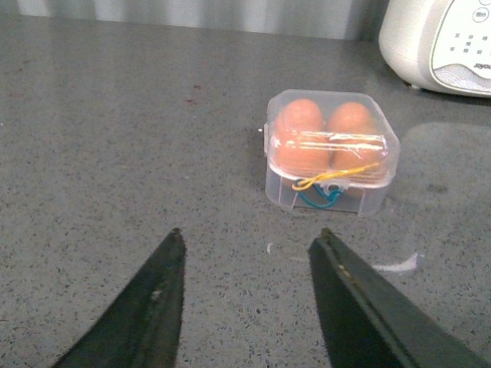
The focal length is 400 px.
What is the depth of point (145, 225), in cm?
29.6
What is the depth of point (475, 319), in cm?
24.1
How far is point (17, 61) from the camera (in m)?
0.569
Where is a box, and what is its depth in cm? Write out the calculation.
Position in the image: (332, 147)
Edge pixels: (264, 146), (398, 157)
Size in pixels = sqrt((398 - 264)**2 + (157 - 146)**2) = 134 px
True size ~ 9.8 cm
Depth = focal length * true size / size in pixels = 400 * 9.8 / 134 = 29.3 cm
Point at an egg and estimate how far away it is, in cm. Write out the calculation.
Position in the image: (352, 117)
Edge pixels: (329, 117), (373, 117)
Size in pixels = 373 - 329 = 44 px
True size ~ 3.5 cm
Depth = focal length * true size / size in pixels = 400 * 3.5 / 44 = 31.8 cm
